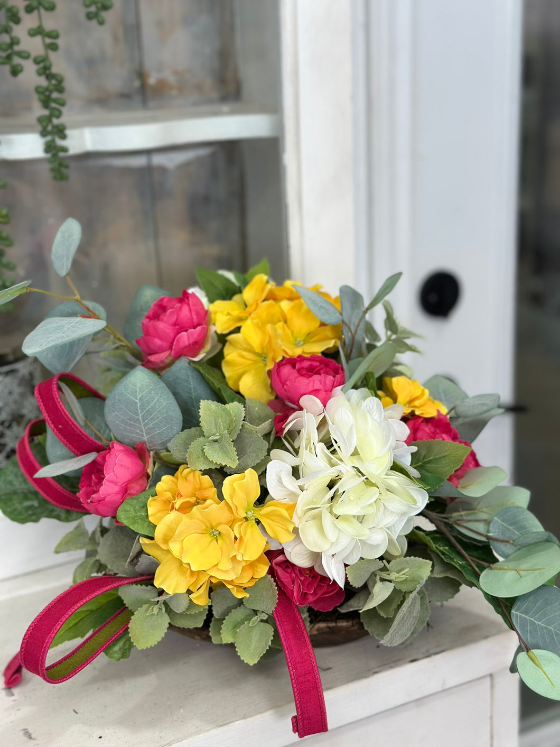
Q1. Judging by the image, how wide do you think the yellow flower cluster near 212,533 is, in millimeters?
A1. 144mm

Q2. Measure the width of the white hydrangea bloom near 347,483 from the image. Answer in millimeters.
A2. 150mm

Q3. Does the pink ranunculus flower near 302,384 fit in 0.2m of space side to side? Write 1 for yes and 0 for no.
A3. 1

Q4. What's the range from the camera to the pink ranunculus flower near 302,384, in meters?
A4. 1.051m

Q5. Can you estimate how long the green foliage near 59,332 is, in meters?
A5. 0.080m

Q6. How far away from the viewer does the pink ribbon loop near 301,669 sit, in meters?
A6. 1.004m

